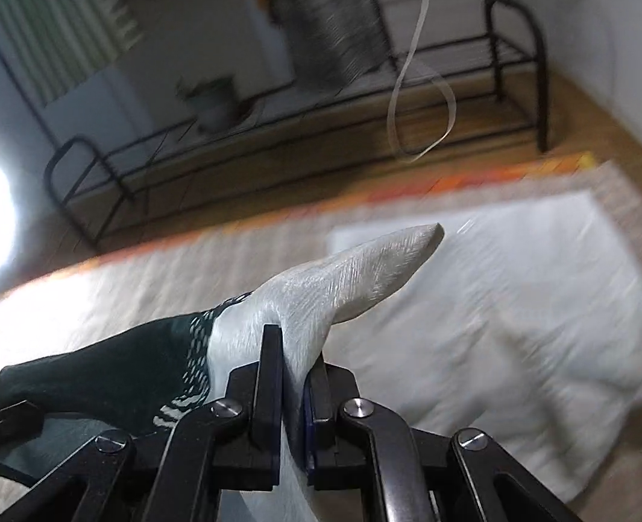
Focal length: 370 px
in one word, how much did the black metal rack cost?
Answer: unknown
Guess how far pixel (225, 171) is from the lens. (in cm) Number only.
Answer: 118.3
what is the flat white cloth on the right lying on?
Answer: a pale rug or mat
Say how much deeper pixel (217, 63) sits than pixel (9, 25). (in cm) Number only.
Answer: 53.5
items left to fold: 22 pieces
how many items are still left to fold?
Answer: 22 pieces
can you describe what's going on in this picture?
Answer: a black two-fingered gripper is holding up a bunched piece of white cloth with a dark green part hanging off to the left. below it there's a pale textured mat or rug with an orange edge and another white cloth lying on it. in the background a black metal rack stands on a wooden floor.
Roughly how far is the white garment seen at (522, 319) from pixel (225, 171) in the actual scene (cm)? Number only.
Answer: 112.1
